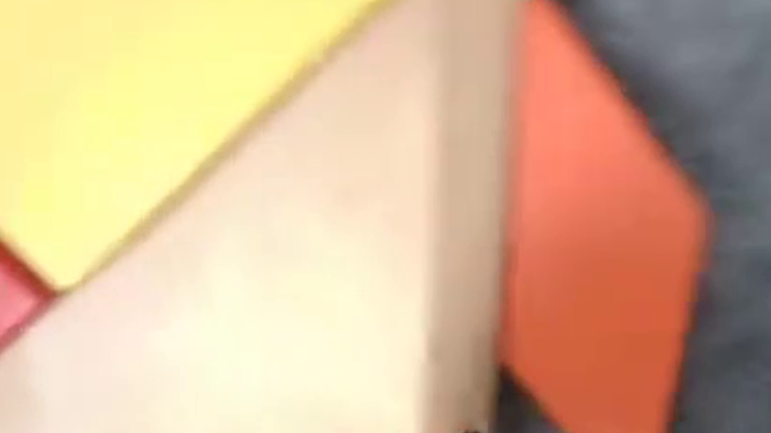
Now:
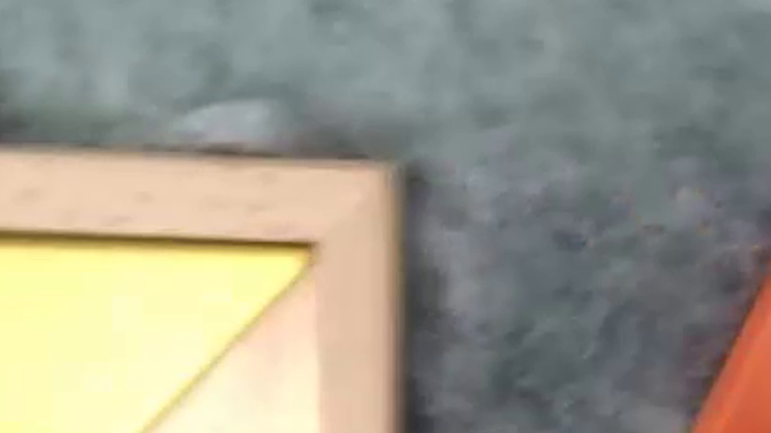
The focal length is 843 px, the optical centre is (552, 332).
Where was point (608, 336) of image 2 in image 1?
[752, 77]
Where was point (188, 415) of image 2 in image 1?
[281, 134]
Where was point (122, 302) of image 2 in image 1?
out of view
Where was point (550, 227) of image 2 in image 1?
out of view
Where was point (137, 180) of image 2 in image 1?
out of view
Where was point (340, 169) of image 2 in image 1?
out of view
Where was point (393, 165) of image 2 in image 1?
out of view
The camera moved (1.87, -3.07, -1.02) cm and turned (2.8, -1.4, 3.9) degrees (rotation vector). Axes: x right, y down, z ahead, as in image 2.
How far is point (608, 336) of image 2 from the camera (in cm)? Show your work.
In image 1: (752, 77)
Lens distortion: small
Without the rotation = (752, 77) rotated by (-2.8, 1.4, -3.9) degrees = (755, 106)
Disparity in y = 106 - 336 = -230 px
Pixels from centre = 106 - 332 = -226 px
Depth = (focal length * move down - pixels from centre * move ahead) / disparity = (843 * (-3.07) - (-226) * (-1.02)) / (-230) = (-2588.01 - 230.52) / (-230) = -2818.53 / (-230) = 12.3 cm
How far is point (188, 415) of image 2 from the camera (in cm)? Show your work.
In image 1: (281, 134)
Lens distortion: small
Without the rotation = (281, 134) rotated by (-2.8, 1.4, -3.9) degrees = (295, 196)
Disparity in y = 196 - 415 = -219 px
Pixels from centre = 196 - 332 = -136 px
Depth = (focal length * move down - pixels from centre * move ahead) / disparity = (843 * (-3.07) - (-136) * (-1.02)) / (-219) = (-2588.01 - 138.72) / (-219) = -2726.73 / (-219) = 12.5 cm
